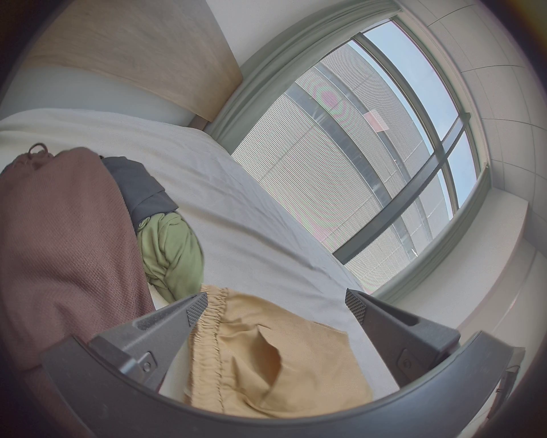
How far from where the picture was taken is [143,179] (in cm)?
17.3

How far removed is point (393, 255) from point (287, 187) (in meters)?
1.368

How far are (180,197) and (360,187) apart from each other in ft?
4.374

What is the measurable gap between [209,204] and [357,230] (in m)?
1.392

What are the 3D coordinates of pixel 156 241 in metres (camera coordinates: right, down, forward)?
(-0.145, 0.028, 0.152)

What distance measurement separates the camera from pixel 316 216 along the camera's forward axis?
127.7 cm

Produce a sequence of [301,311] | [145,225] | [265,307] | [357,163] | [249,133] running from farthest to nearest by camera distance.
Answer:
[357,163]
[249,133]
[301,311]
[265,307]
[145,225]

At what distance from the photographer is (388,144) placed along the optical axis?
1.020 meters

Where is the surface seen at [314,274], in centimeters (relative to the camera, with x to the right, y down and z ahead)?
(16.7, 22.5, 57.0)

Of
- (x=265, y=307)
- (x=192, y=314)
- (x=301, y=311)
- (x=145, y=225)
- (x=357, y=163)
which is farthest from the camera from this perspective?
(x=357, y=163)

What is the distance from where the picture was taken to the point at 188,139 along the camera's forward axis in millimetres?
564

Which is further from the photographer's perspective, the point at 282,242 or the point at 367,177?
the point at 367,177

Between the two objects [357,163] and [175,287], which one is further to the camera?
[357,163]

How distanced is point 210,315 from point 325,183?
3.985 feet

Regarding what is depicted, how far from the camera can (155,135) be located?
1.184 feet

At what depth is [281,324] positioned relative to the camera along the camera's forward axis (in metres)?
0.208

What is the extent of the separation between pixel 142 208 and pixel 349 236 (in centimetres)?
152.2

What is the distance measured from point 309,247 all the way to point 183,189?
692 millimetres

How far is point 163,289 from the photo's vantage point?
0.147 meters

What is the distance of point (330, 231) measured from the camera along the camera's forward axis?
133.4 cm

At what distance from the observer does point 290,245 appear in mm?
596

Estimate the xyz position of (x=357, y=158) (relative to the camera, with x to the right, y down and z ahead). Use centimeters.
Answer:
(70.1, -50.9, 108.7)
